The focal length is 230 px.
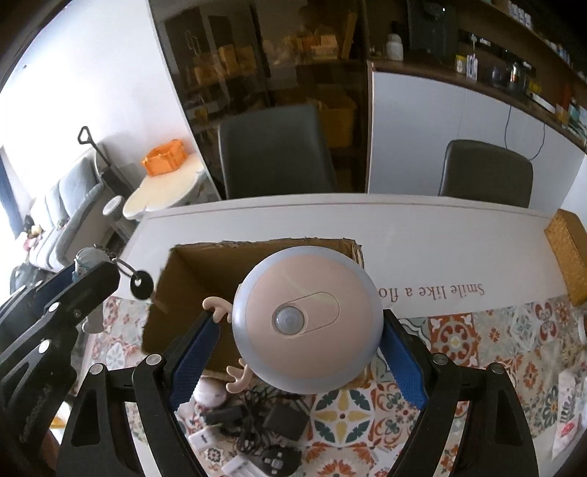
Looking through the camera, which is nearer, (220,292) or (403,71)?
(220,292)

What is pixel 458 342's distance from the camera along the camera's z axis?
276 mm

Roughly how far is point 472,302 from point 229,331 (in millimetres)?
427

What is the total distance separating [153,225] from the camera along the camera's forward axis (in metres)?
0.558

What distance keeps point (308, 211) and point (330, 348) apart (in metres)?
0.424

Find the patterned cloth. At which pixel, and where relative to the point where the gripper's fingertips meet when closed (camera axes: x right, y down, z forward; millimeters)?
(459, 338), offset (264, 103, 151)

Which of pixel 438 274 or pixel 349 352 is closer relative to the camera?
pixel 349 352

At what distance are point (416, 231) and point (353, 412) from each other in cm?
35.6

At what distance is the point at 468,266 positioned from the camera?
0.351 m

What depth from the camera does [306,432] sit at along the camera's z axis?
0.792 ft

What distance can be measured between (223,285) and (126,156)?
189.1 centimetres

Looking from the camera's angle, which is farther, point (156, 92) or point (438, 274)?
point (156, 92)

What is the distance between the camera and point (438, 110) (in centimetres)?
62.0

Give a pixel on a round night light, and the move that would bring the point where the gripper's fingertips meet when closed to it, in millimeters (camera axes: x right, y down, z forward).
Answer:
(308,319), offset (4, -9, -40)

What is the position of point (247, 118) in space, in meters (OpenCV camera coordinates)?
(-0.172, -0.471, 0.680)

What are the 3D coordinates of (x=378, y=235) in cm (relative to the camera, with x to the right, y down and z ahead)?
(16.0, -3.5, 42.7)

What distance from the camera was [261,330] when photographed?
8.9 cm

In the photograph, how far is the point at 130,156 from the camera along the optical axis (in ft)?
4.512

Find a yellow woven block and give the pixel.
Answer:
(567,253)

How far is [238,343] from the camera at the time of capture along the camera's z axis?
0.301 ft
